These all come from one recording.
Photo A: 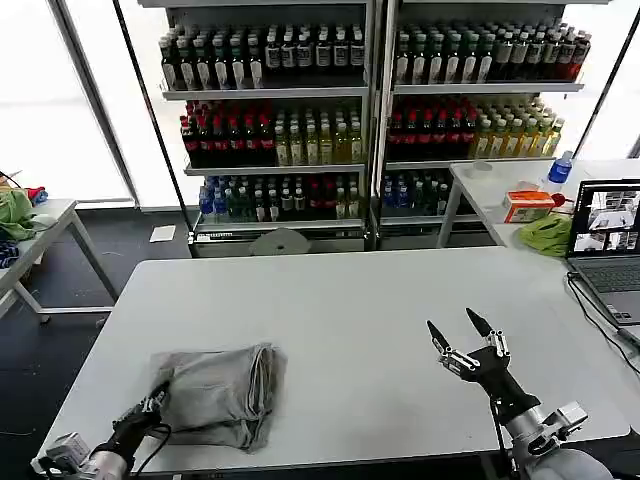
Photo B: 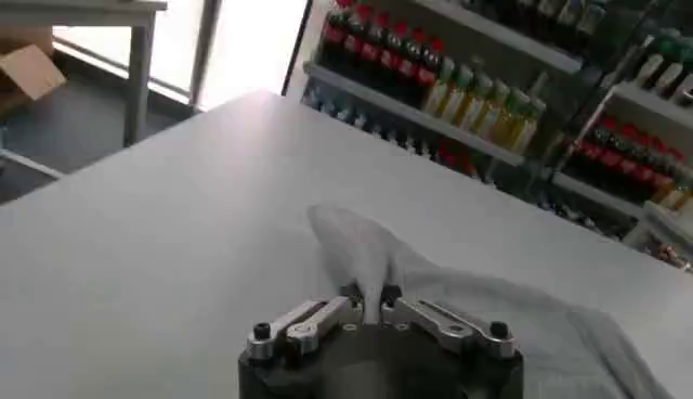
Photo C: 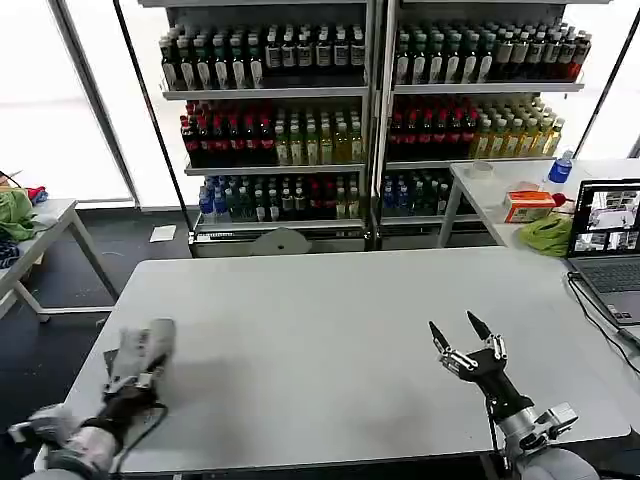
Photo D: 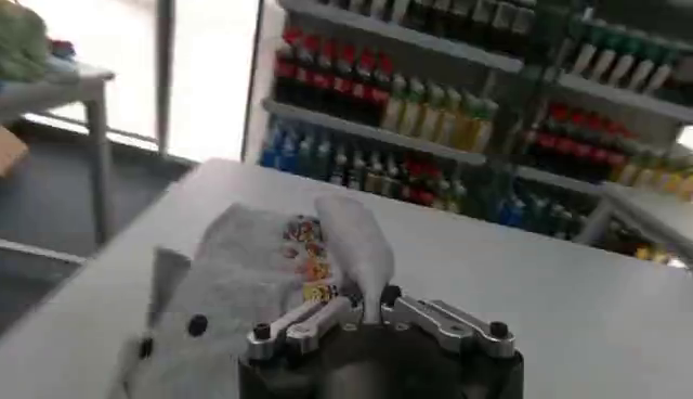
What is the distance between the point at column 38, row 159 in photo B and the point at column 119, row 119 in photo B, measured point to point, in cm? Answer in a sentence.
The real-world distance between the point at column 38, row 159 in photo B and the point at column 119, row 119 in photo B is approximately 54 centimetres.

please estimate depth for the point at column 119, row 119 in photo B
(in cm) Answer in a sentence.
The distance between the lens and the point at column 119, row 119 in photo B is 184 centimetres.

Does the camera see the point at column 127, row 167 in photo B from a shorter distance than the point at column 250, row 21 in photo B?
Yes.

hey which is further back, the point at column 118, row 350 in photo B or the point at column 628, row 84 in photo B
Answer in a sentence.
Comparing how far the point at column 118, row 350 in photo B and the point at column 628, row 84 in photo B are from the camera, the farther is the point at column 628, row 84 in photo B.

